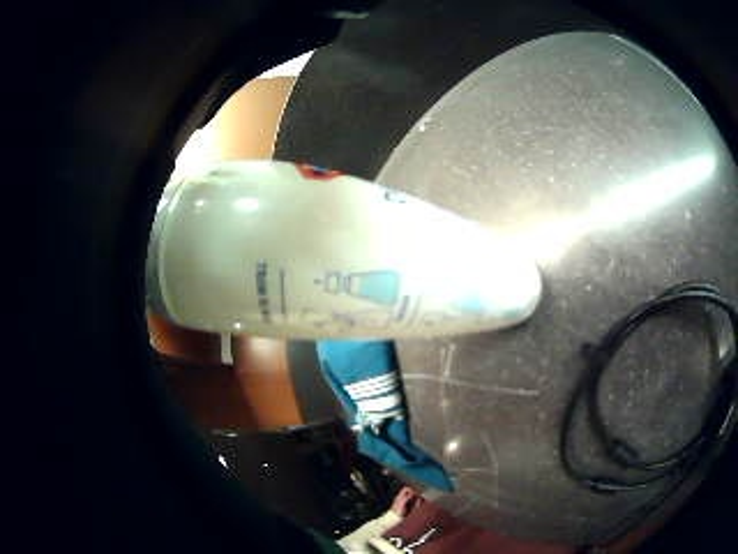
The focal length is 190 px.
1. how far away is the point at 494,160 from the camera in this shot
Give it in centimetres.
13.5 cm
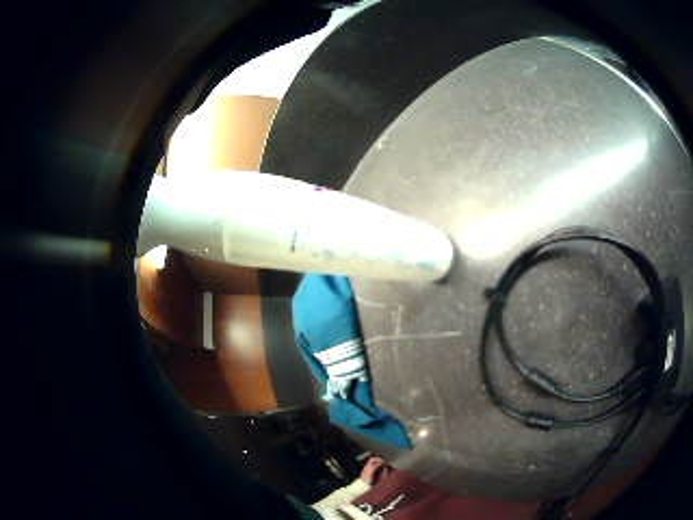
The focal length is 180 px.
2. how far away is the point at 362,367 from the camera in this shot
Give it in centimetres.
23.7 cm
